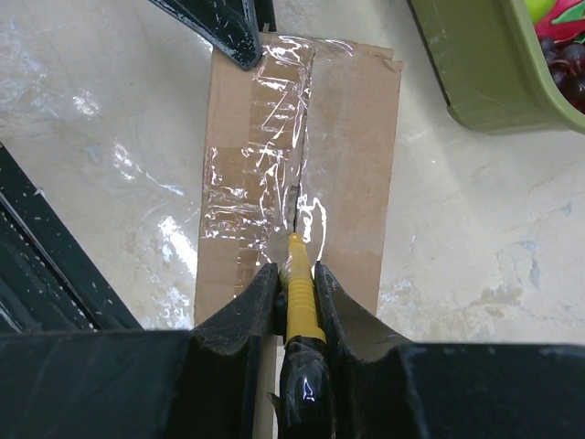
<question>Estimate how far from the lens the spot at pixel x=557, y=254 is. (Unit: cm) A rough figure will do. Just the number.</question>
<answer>47</answer>
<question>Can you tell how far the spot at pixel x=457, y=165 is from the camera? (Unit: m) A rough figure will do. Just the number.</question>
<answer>0.44</answer>
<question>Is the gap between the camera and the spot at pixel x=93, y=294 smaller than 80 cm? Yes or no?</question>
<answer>Yes</answer>
